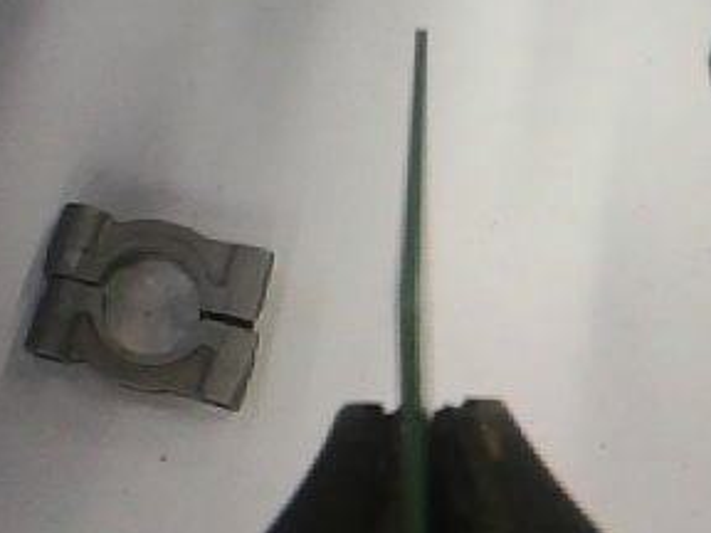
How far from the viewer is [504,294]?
0.31 metres

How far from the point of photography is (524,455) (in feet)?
0.36

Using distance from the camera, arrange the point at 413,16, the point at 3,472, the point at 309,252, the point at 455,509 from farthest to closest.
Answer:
1. the point at 413,16
2. the point at 309,252
3. the point at 3,472
4. the point at 455,509

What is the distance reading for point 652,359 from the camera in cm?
31.3

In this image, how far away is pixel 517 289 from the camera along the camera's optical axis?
314 mm

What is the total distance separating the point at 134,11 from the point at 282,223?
0.07m

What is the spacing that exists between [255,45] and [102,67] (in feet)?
0.13

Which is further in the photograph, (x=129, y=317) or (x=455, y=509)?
(x=129, y=317)

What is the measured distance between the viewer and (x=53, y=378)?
11.65 inches

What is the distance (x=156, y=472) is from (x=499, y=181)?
0.12m

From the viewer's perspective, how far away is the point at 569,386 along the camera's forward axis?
0.31m

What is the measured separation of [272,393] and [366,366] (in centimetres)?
2.4

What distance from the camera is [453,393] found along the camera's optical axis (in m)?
0.30

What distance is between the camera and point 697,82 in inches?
13.20

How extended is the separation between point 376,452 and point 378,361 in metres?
0.19

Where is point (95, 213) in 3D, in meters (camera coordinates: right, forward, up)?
(-0.063, 0.297, 0.013)

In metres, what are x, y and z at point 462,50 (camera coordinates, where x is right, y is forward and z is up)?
(0.030, 0.330, 0.060)

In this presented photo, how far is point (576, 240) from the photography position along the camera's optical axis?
0.32 meters

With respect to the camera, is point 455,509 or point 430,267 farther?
point 430,267

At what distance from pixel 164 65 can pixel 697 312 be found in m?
0.15

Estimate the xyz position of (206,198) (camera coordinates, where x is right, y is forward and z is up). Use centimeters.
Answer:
(-3.8, 31.1, 1.7)

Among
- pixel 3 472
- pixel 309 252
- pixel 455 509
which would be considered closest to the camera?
pixel 455 509

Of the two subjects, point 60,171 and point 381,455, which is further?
point 60,171
